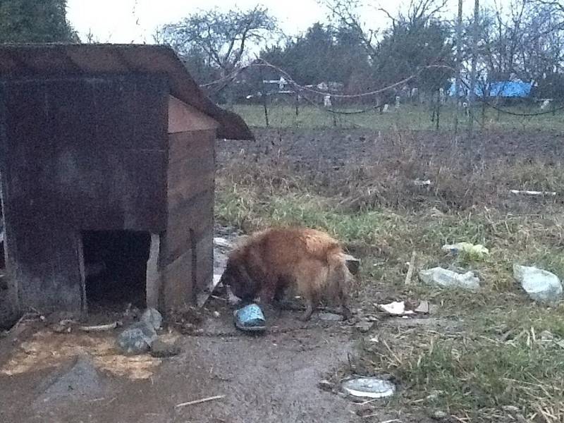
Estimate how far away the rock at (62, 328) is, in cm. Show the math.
Edges: (52, 327), (71, 328)
True size: about 12.6 cm
Size in the image = sqrt((71 - 52)^2 + (328 - 327)^2) = 19 px
Focal length: about 700 px
Distance = focal length * true size / size in the image = 700 * 12.6 / 19 = 464.2 cm
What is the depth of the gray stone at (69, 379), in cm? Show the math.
Edges: (42, 384), (100, 384)
True size: about 31.0 cm
Size in the image = 100 - 42 = 58 px
Distance = focal length * true size / size in the image = 700 * 31.0 / 58 = 374.1 cm
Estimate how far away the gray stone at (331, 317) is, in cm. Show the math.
Edges: (317, 316), (342, 317)
True size: about 18.2 cm
Size in the image = sqrt((342 - 317)^2 + (317 - 316)^2) = 25 px
Distance = focal length * true size / size in the image = 700 * 18.2 / 25 = 509.6 cm
